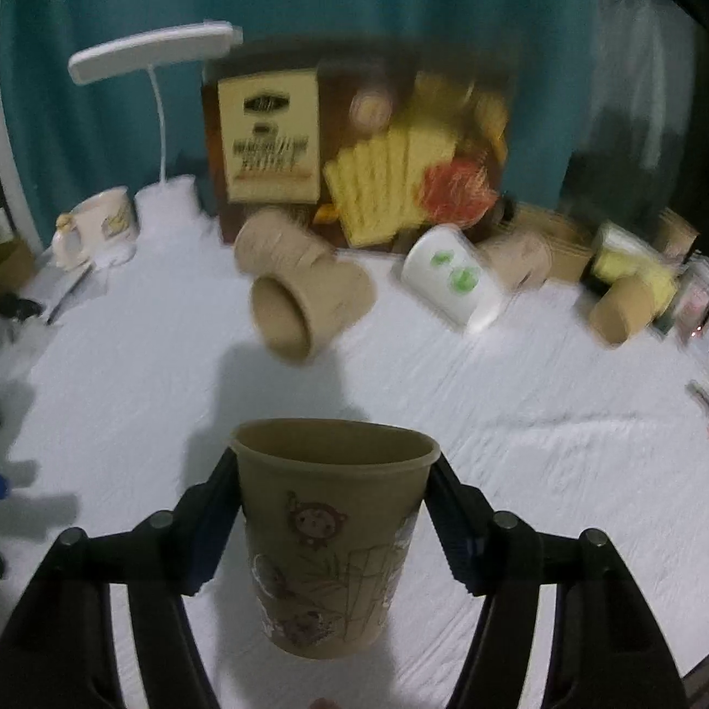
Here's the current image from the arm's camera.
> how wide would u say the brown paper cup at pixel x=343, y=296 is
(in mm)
Approximately 57 mm.
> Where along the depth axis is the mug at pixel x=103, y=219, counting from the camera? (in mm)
Approximately 363 mm.
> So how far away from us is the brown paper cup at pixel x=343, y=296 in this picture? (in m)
Approximately 0.24 m.
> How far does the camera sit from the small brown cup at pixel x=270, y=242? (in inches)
Approximately 11 in.
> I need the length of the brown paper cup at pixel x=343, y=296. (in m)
Approximately 0.10 m.
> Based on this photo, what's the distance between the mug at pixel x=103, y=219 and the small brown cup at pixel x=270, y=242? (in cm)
Approximately 30 cm.
